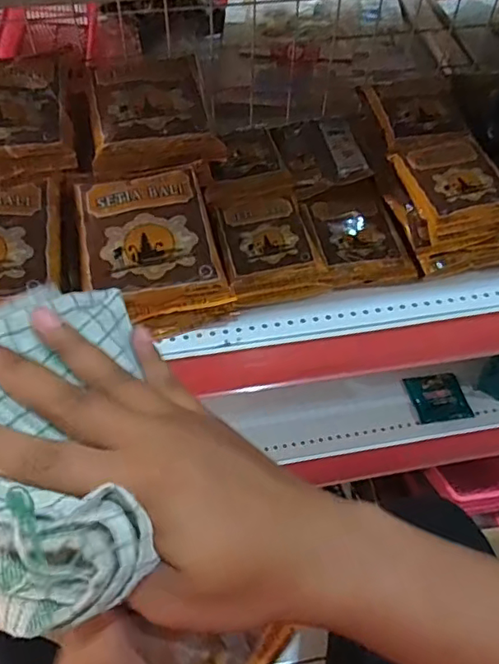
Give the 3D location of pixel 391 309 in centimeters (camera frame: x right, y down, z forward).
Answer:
(13.9, -2.2, 56.4)

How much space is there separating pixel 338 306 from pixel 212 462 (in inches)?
13.15

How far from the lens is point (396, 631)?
24.8cm

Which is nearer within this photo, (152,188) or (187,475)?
(187,475)

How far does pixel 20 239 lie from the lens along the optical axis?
50.7 centimetres

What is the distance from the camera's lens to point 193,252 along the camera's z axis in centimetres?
51.8

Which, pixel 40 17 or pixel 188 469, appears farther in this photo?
pixel 40 17

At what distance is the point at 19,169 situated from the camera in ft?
1.863

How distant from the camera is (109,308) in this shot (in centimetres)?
31.7

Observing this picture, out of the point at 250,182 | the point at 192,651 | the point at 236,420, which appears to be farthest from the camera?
the point at 236,420

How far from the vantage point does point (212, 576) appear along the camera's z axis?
228 millimetres

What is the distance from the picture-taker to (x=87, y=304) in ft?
1.018

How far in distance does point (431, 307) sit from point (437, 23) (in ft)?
1.934

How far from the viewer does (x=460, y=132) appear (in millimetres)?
594

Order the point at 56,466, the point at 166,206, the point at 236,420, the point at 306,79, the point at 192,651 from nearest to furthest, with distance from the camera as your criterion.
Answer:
the point at 56,466 → the point at 192,651 → the point at 166,206 → the point at 236,420 → the point at 306,79

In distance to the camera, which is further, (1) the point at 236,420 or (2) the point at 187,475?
(1) the point at 236,420

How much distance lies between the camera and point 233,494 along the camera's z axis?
242mm

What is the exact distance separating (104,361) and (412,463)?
592 mm

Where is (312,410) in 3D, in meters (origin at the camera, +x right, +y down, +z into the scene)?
(0.086, 0.107, 0.781)

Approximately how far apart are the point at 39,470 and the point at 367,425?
0.619m

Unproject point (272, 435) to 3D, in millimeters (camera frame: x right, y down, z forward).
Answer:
(30, 139, 765)

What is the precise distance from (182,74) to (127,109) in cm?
9.0

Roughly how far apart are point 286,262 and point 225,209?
0.301 feet
